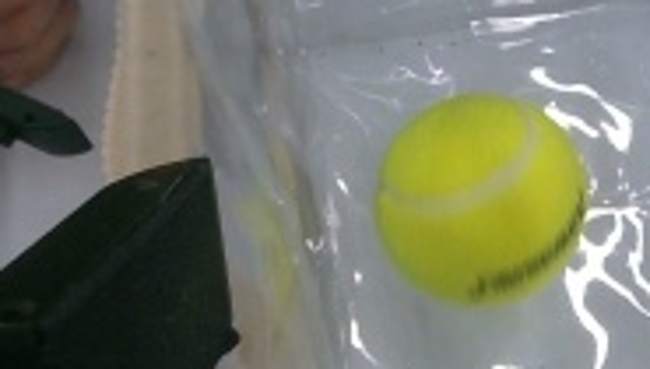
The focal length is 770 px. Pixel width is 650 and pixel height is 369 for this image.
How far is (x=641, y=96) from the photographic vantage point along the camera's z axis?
330 millimetres

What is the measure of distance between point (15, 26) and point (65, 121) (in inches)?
3.98

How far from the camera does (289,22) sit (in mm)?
372

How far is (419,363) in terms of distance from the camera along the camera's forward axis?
0.30 meters

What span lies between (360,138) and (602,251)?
0.12 meters

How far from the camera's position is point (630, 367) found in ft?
0.94

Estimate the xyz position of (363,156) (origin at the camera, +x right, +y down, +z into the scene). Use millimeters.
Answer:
(18, -12, 346)

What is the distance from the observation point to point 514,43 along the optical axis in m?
0.35

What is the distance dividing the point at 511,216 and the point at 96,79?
21.0cm

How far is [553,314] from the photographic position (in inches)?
11.88

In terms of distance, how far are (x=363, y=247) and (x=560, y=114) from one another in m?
0.11

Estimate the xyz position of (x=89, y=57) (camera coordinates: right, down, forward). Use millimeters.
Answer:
(-105, -58, 385)

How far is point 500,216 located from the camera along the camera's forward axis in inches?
10.65

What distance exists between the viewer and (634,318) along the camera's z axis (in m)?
0.29

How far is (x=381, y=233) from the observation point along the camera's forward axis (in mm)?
312

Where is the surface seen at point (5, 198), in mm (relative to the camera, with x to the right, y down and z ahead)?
(-135, 7, 366)

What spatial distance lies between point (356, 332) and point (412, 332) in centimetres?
2.3
